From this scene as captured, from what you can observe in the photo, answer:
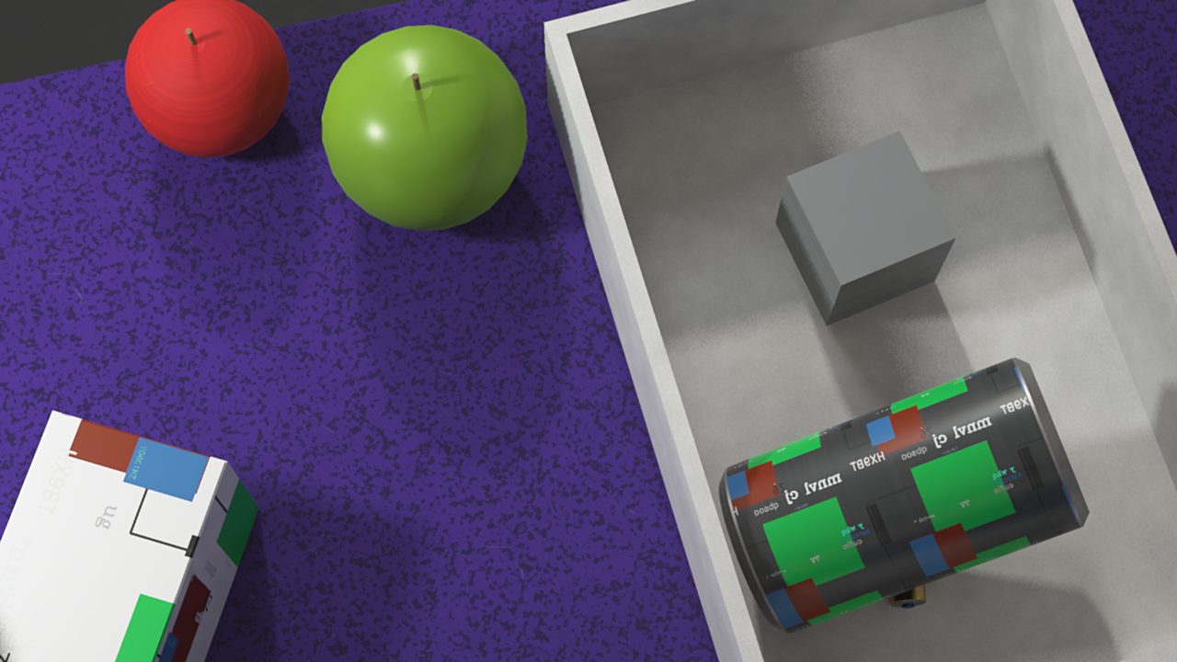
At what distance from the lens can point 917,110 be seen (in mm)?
831

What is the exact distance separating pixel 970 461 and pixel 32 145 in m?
0.412

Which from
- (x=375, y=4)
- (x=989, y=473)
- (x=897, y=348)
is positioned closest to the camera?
(x=989, y=473)

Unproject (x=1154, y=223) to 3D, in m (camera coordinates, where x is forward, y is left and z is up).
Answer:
(0.737, -0.212, 0.040)

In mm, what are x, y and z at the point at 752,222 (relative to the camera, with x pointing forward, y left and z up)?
(815, -68, 45)

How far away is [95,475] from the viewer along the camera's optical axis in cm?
70.9

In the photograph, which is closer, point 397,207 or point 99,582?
point 99,582

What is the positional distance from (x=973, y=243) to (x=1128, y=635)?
0.170m

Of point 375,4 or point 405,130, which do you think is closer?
point 405,130

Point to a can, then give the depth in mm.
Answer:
(900, 496), 696 mm

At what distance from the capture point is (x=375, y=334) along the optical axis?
80.3cm

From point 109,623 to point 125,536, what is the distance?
3.1 centimetres

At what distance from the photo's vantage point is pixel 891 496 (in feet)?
2.286

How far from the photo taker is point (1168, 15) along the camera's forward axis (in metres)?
0.848

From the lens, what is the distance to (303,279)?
0.810 meters

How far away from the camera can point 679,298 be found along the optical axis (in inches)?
31.67

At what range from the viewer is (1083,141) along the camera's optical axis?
2.545 ft

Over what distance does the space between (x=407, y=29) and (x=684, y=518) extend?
22.0 cm
